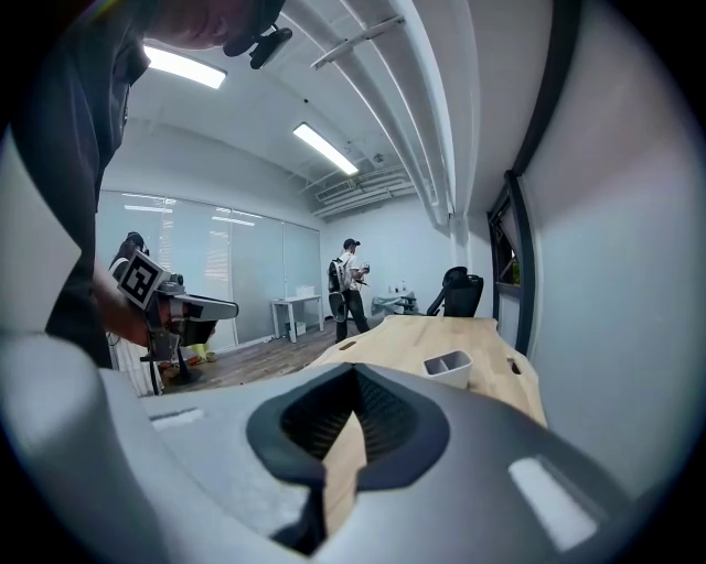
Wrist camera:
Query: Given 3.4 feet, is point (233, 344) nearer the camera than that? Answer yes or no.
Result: no
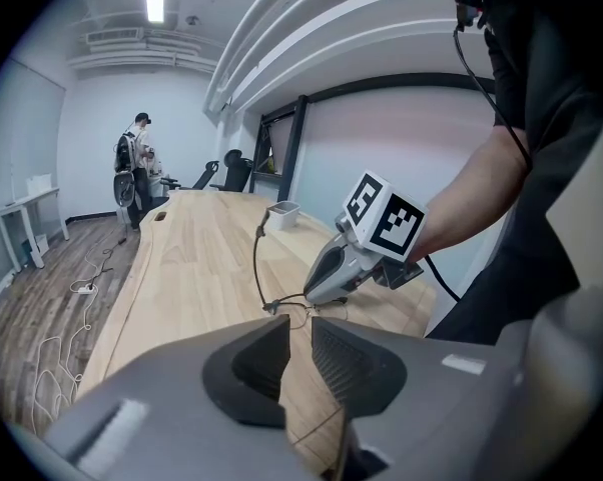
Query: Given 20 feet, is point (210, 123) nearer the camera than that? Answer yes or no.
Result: yes
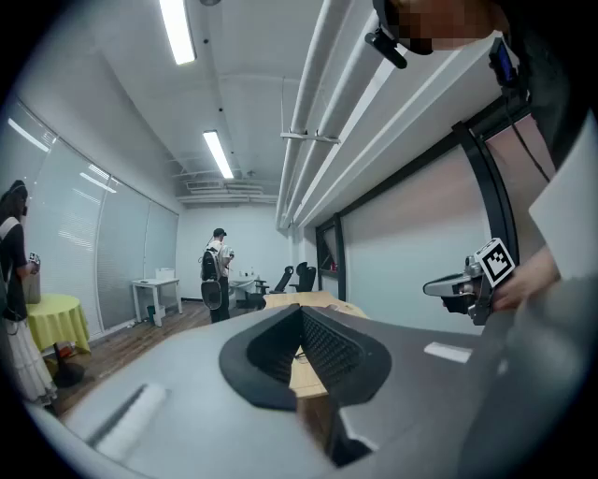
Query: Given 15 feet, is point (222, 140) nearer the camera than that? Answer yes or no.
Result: yes
